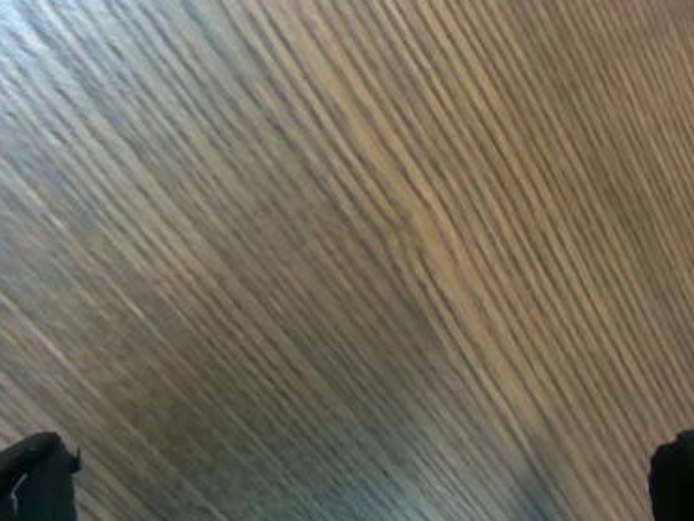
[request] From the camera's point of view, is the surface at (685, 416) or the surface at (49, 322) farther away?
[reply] the surface at (685, 416)
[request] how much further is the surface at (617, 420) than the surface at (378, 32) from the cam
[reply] 2.7 cm
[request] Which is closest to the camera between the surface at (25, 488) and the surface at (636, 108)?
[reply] the surface at (25, 488)
